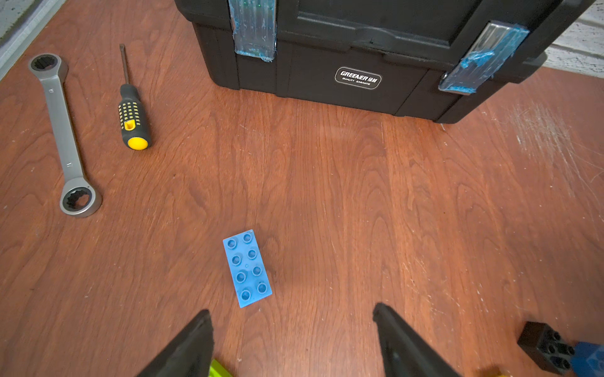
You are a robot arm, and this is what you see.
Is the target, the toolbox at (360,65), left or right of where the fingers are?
Right.
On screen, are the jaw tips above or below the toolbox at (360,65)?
Below.
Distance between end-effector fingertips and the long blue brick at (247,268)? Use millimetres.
Around 122 mm.
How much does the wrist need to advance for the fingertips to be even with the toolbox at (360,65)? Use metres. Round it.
Around 0.22 m.
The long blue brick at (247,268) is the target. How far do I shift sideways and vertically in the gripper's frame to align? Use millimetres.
50 mm to the left and 67 mm down.
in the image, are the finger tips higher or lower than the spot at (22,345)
Higher.
